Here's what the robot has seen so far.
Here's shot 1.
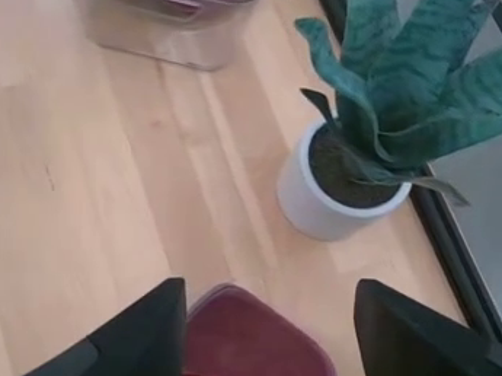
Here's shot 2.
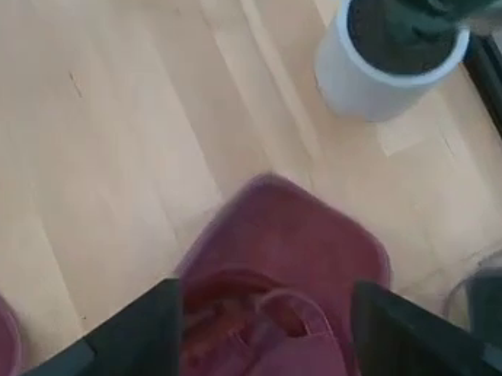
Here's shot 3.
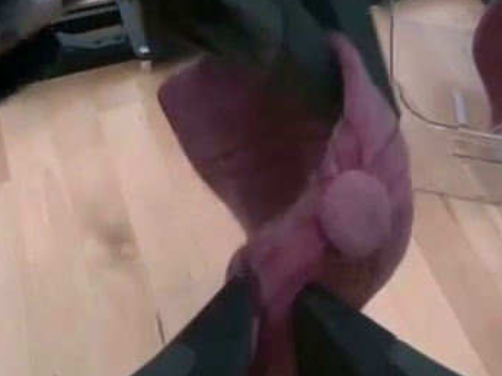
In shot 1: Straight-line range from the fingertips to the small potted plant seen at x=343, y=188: 27.7 cm.
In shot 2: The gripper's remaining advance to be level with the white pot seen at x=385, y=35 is 25.9 cm.
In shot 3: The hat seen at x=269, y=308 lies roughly 0.5 cm from the fingertips.
